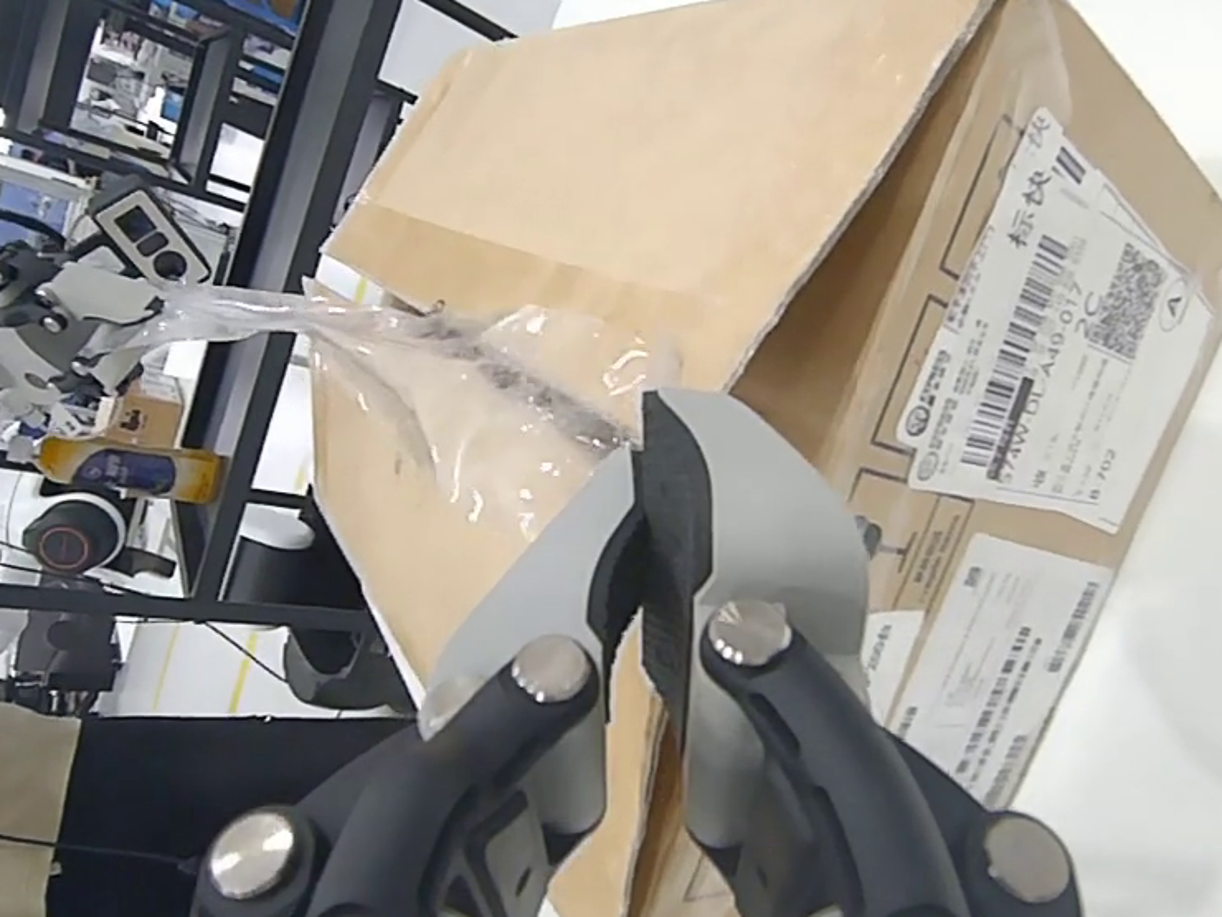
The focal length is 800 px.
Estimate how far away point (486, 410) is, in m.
0.20
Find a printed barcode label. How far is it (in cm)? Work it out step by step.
Location: (988, 443)
Endpoints: (981, 467), (1057, 239)
Span in pixels = √((1057 − 981)² + (467 − 239)²) = 240 px
Actual span ≈ 5.7 cm
Depth = focal length × actual span ÷ span in pixels = 800 × 5.7 ÷ 240 = 19.0 cm
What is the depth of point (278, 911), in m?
0.06
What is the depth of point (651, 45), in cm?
23.9
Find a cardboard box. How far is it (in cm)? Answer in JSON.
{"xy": [892, 207], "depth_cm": 16.1}
